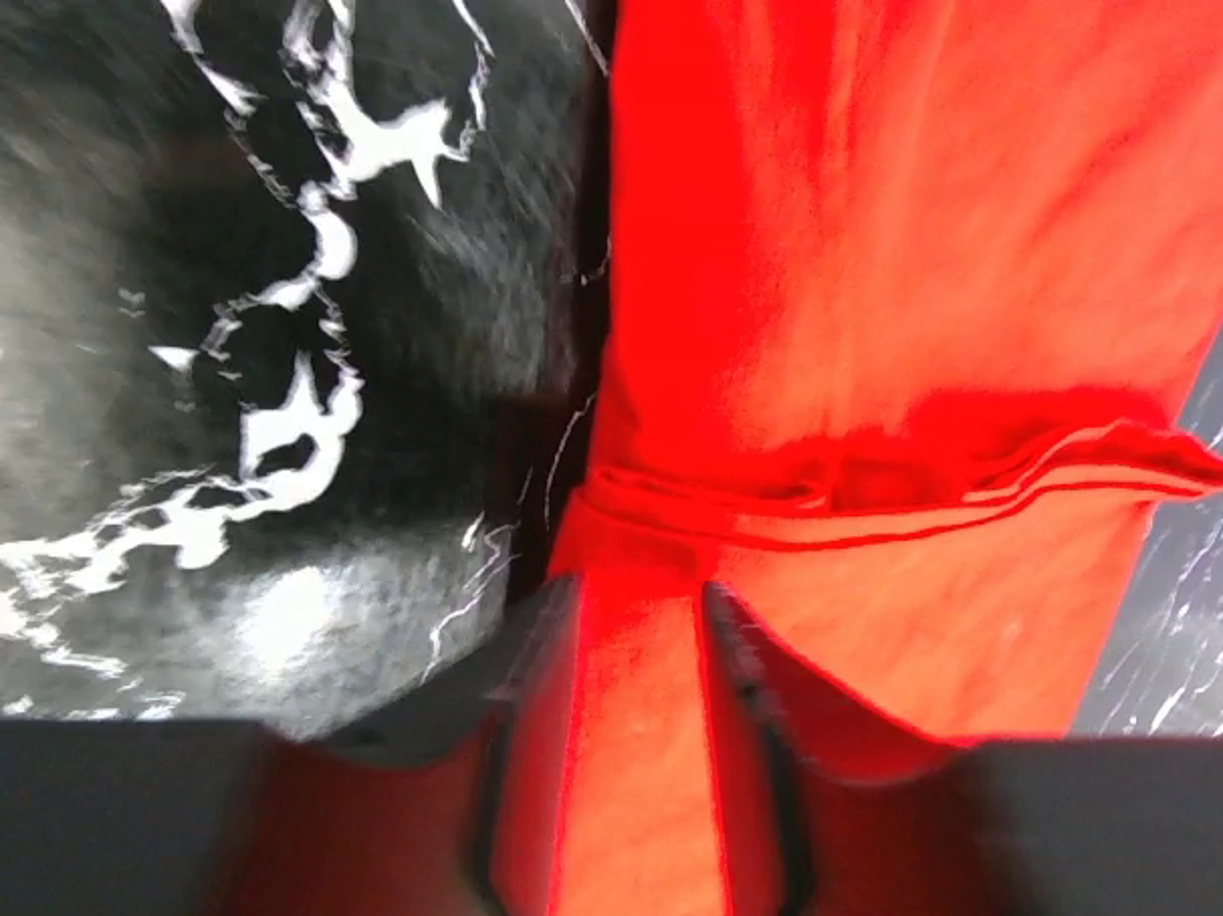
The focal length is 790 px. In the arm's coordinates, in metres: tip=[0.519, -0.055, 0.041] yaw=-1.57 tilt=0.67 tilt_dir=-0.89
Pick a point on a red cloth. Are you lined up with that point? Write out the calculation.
Red cloth: at (935, 243)
Going straight down, the gripper lands at: (613, 569)
Offset right in the picture ≈ 0.088 m
Offset up in the picture ≈ 0.056 m
Picture right, in the arm's axes = (cos(yaw), sin(yaw)) = (cos(-1.57), sin(-1.57)) = (0.001, -1.000)
Picture up, in the arm's axes = (-sin(yaw), cos(yaw)) = (1.000, 0.001)
Move = offset right × picture right + offset up × picture up = 0.088 × (0.001, -1.000) + 0.056 × (1.000, 0.001) = (0.056, -0.088) m
Target = tip + move = (0.519, -0.055) + (0.056, -0.088) = (0.575, -0.143) m
Length of the move = √(0.056² + (-0.088)²) = 0.104 m
Lined up (within 0.02 m)? 0.104 ≥ 0.02, so no
